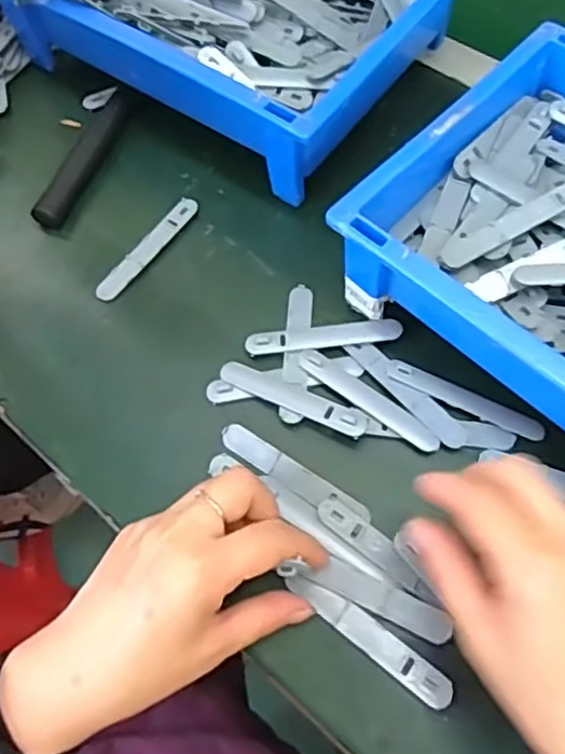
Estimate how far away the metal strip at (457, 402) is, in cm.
39.3
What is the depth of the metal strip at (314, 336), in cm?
41.6
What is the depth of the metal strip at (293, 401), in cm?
39.4
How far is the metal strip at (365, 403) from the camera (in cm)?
39.3
